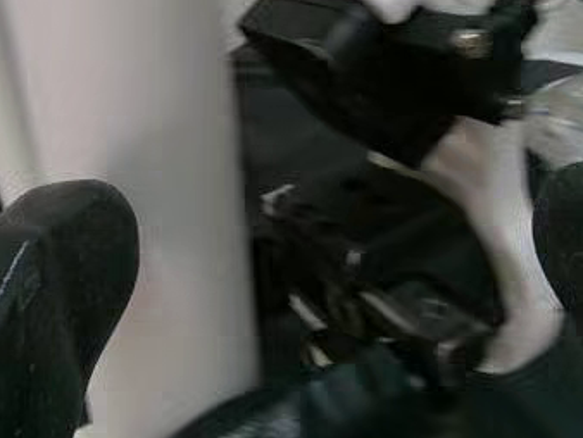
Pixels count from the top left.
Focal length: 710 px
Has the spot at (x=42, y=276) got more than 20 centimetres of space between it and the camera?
No
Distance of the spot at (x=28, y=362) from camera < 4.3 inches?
Yes
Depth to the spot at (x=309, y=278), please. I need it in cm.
18.0 centimetres
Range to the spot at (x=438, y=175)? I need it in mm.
165 millimetres
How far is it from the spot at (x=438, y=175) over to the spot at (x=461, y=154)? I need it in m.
0.010 metres
